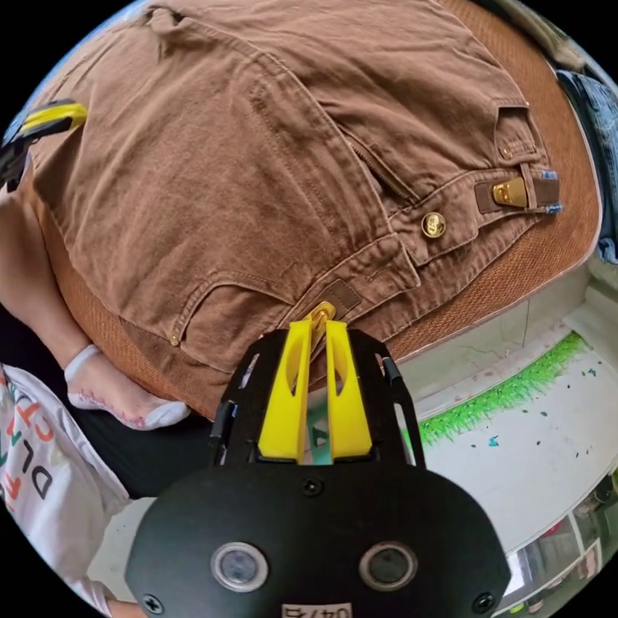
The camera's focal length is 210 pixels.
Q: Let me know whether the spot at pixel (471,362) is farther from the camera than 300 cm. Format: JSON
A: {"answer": false}
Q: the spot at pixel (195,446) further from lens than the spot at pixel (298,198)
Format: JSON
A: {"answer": true}
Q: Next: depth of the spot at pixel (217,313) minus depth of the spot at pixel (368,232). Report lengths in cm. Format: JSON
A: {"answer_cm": 4.7}
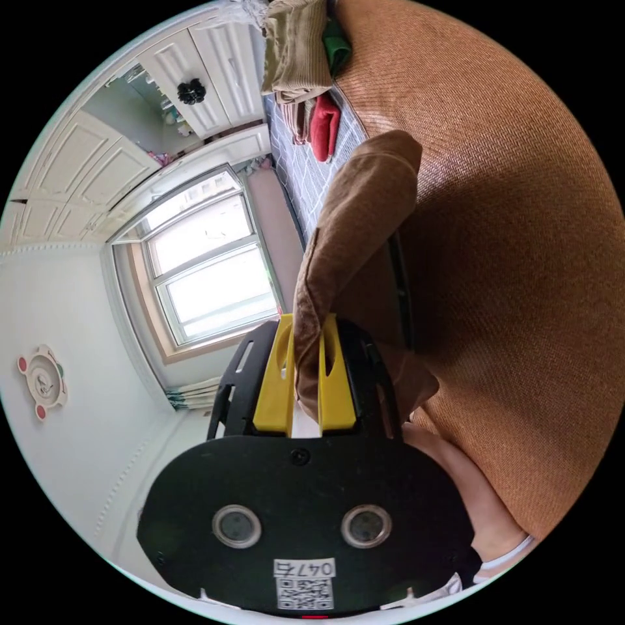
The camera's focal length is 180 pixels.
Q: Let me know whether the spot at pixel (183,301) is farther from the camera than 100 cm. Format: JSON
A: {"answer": true}
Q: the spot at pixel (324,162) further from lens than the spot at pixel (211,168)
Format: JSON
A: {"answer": false}
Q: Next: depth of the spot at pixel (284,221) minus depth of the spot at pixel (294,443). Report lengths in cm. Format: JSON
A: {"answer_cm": 195.1}
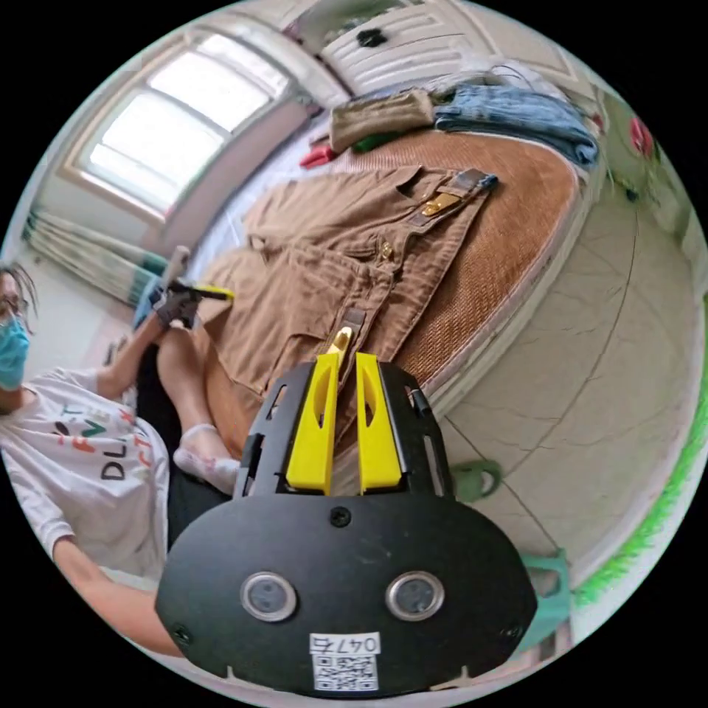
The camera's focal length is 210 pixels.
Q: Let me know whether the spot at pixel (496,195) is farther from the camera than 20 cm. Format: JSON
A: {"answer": true}
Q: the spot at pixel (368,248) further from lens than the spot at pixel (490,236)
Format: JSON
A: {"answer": true}
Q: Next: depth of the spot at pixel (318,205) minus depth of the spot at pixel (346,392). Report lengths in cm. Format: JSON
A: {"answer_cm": 25.5}
